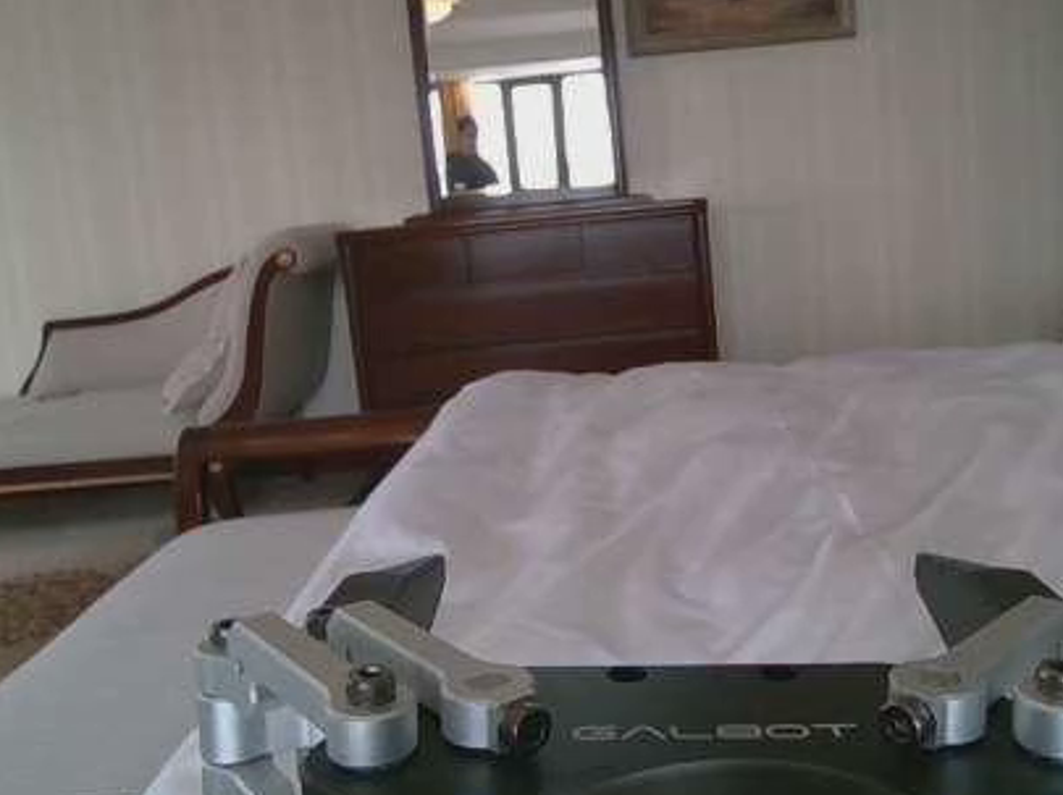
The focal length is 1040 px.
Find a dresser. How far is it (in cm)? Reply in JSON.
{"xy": [578, 287], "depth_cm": 327.3}
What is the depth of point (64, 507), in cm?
352.4
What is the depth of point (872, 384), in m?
1.479
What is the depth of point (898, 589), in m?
0.763
